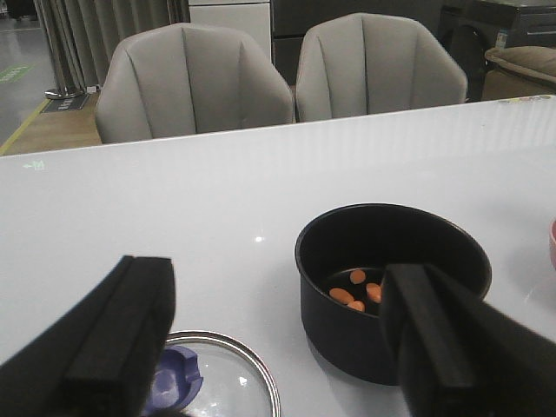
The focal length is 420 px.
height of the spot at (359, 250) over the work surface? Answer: Approximately 1.2 in.
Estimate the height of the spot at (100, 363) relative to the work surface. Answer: Approximately 10.7 in.
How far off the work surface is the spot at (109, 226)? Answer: Approximately 0.0 in.
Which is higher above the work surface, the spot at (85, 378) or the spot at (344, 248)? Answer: The spot at (85, 378).
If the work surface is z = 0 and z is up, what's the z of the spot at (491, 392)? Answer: Approximately 10.5 in.
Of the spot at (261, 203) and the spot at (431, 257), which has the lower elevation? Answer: The spot at (261, 203).
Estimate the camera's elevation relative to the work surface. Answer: Approximately 13.1 in.
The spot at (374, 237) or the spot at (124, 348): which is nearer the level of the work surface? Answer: The spot at (374, 237).
